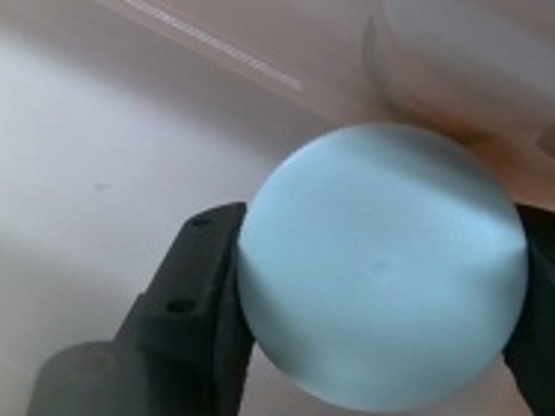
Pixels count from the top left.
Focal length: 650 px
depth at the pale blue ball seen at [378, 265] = 0.09 m
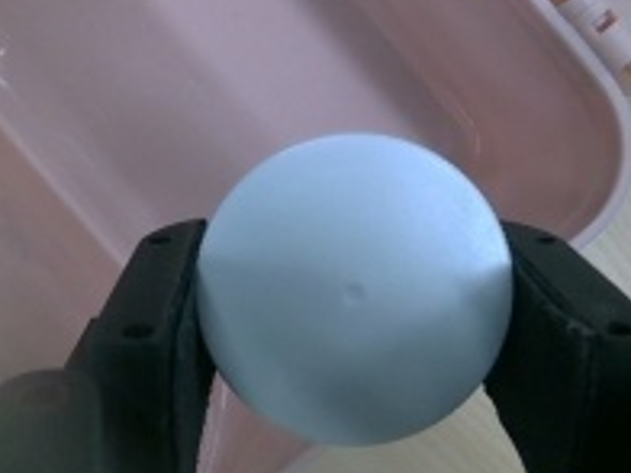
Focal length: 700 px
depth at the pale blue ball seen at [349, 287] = 0.09 m
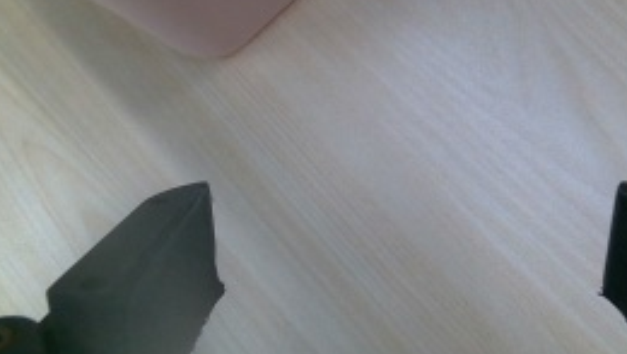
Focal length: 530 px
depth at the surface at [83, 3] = 0.24 m
